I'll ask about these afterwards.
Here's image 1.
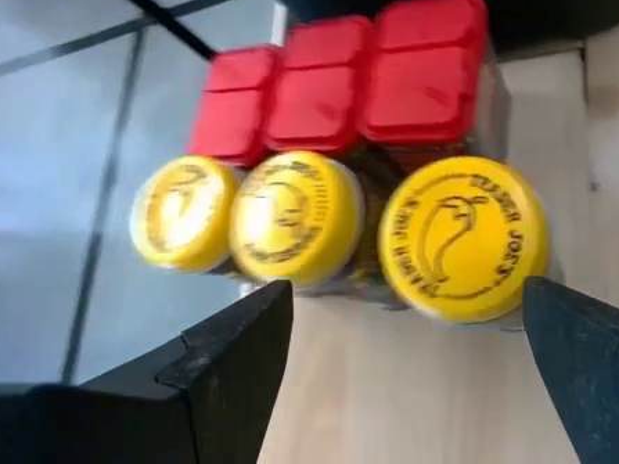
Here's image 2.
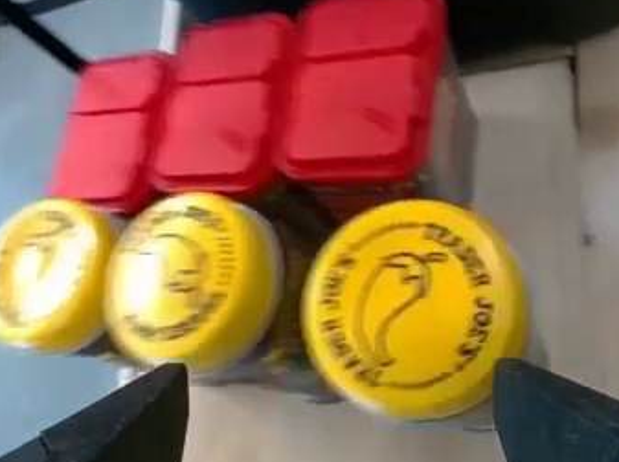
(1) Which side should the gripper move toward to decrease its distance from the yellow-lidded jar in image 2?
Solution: right
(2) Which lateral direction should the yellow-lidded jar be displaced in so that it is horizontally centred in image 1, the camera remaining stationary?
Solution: left
